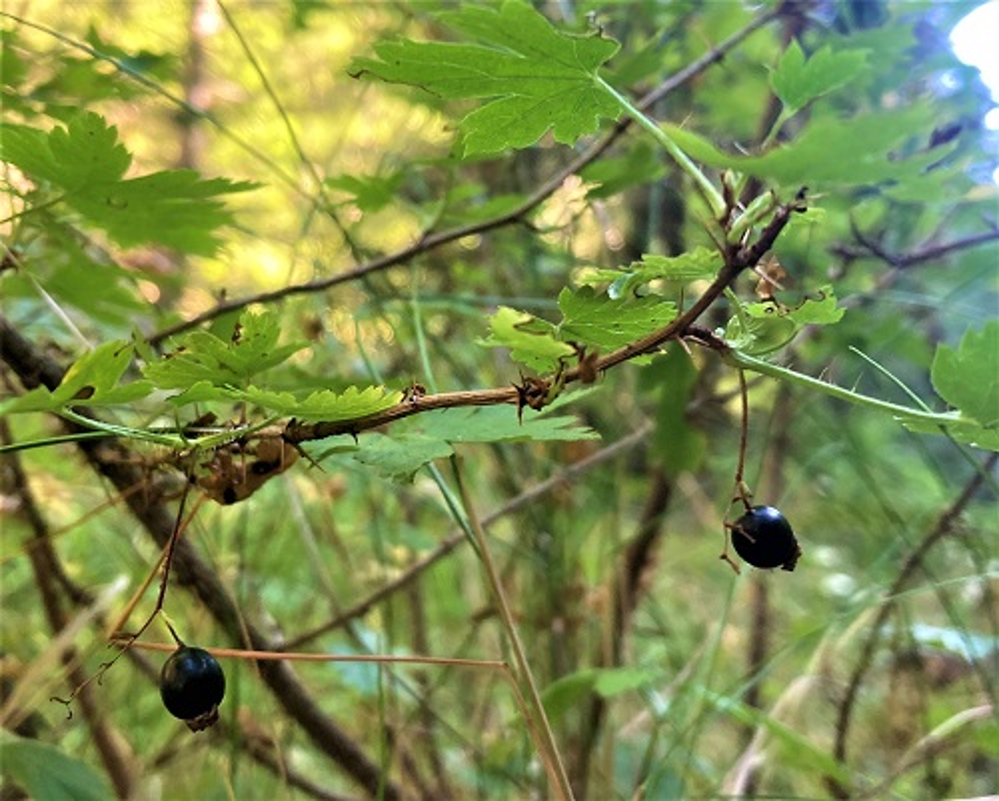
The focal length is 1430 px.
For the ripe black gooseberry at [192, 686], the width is one centimetre.
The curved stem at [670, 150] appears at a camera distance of twenty centimetres.
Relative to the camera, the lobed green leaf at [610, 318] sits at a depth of twenty centimetres.
